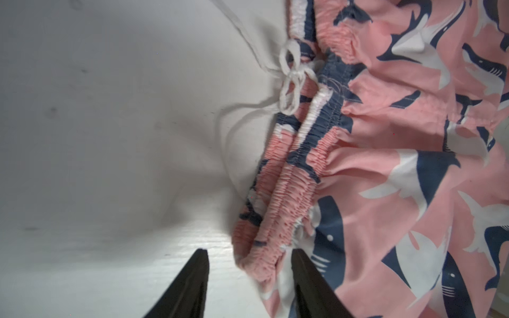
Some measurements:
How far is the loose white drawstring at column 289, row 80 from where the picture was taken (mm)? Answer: I'd say 122 millimetres.
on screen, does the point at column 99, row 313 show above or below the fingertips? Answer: The point at column 99, row 313 appears below the fingertips in the picture.
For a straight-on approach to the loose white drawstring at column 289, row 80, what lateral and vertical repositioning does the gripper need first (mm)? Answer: Go 25 millimetres right and 76 millimetres up.
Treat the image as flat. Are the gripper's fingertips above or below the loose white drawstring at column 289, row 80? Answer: The gripper's fingertips appear below the loose white drawstring at column 289, row 80 in the image.
